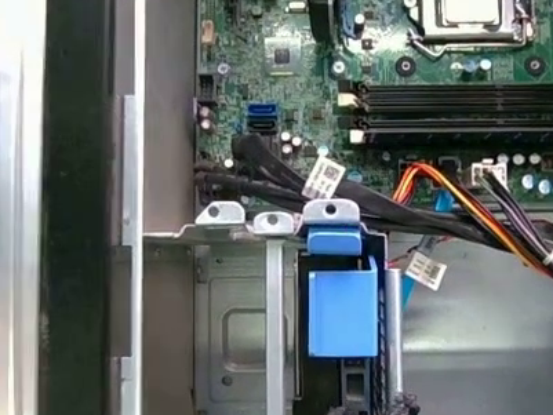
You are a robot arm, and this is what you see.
So which is further, point 97,66 or point 426,90?
Options: point 426,90 | point 97,66
point 426,90
Depth-wise, the disk at 344,315 or point 253,142: which comes first?
Options: the disk at 344,315 | point 253,142
the disk at 344,315
depth from camera for point 378,295
Options: 18.1 centimeters | 34.7 centimeters | 66.6 centimeters
18.1 centimeters
Tell me the distance between the camera and point 99,399.
Options: 15.4 centimeters | 25.6 centimeters | 9.2 centimeters
15.4 centimeters
what depth is point 50,48 at
Options: 32.5 centimeters | 16.3 centimeters
16.3 centimeters
Along the viewing direction, how far away is point 84,94?
Options: 16.1 centimeters | 10.8 centimeters | 7.3 centimeters | 4.9 centimeters
16.1 centimeters
Can you measure the disk at 344,315 to point 378,295?
Options: 10.0 centimeters | 1.0 centimeters | 2.2 centimeters | 4.7 centimeters
2.2 centimeters
